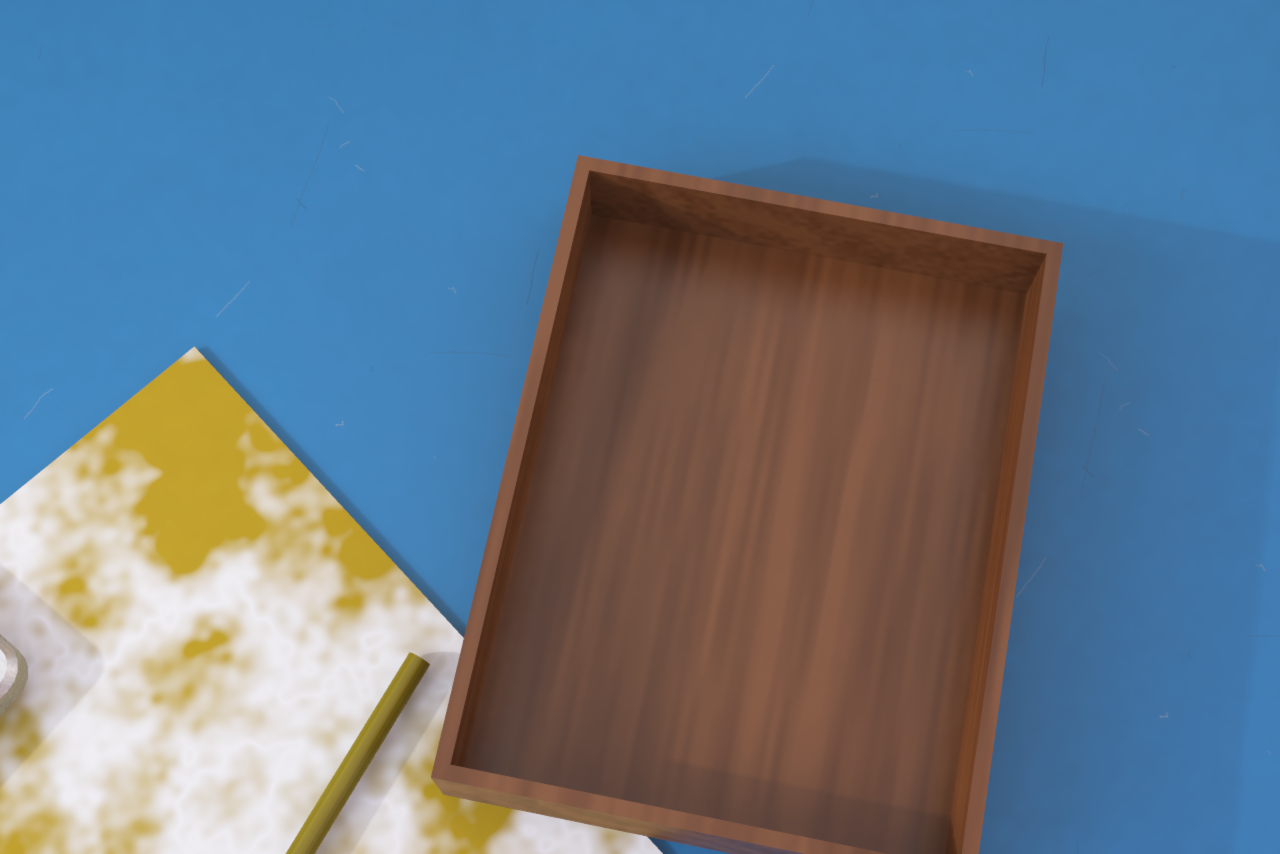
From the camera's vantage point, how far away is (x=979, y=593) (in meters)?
0.461

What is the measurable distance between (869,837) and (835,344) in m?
0.127

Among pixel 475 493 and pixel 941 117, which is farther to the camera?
pixel 941 117

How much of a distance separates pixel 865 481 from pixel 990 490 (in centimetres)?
3.2

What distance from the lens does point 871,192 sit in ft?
1.647

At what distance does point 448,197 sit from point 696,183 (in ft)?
0.243

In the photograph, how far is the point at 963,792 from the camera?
43.0cm

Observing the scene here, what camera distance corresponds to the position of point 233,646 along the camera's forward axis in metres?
0.459

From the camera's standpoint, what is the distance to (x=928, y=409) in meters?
0.477

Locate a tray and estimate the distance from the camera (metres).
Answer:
(757, 523), 0.467 metres

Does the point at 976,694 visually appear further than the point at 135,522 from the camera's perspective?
No

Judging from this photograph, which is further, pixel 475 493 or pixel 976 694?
pixel 475 493

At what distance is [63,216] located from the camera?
1.639 feet

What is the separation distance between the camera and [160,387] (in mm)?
482

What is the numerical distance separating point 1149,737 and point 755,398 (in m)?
0.129

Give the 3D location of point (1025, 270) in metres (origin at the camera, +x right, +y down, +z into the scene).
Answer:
(0.099, -0.040, 0.474)

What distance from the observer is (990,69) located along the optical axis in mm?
514

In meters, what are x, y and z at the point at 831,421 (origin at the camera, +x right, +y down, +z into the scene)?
(0.049, -0.001, 0.475)
